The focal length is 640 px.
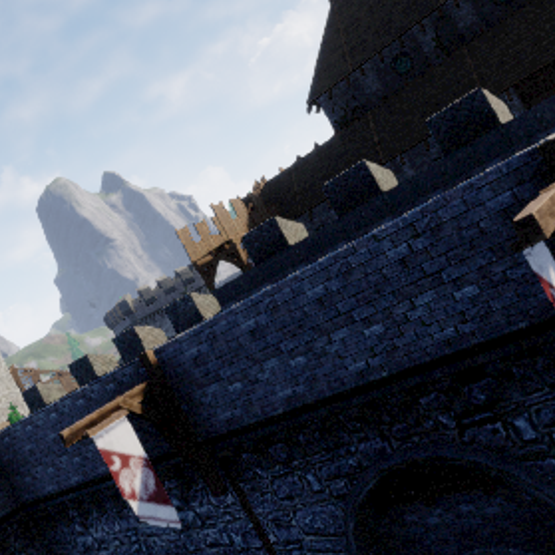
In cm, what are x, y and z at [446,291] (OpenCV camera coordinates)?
(286, 28, 1189)

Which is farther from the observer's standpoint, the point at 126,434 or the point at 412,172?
the point at 412,172

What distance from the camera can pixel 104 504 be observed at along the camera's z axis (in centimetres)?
1908

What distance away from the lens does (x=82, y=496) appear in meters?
18.9

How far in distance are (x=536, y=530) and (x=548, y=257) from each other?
751cm

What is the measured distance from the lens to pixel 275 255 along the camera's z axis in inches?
692

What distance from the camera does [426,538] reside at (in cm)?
1511

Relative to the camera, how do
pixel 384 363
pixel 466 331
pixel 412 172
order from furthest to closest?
1. pixel 412 172
2. pixel 384 363
3. pixel 466 331

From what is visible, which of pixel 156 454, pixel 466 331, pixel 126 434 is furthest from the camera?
pixel 156 454

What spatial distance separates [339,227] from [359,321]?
167 inches

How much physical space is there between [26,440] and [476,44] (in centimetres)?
2989

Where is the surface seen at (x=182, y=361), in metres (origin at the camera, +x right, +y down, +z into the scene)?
(-2.42, 2.07, 15.32)

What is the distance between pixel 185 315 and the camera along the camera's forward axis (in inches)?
805

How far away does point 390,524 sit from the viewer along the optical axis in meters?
15.5

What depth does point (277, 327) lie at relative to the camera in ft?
45.1

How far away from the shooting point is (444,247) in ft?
38.4

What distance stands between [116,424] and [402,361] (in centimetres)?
625

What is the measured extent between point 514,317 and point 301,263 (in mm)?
6777

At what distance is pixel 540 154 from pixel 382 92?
30.9m

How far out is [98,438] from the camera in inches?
520

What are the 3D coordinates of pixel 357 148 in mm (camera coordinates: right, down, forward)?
(4333, -7546, 39180)

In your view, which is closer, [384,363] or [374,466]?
[384,363]

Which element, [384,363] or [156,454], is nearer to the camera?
[384,363]
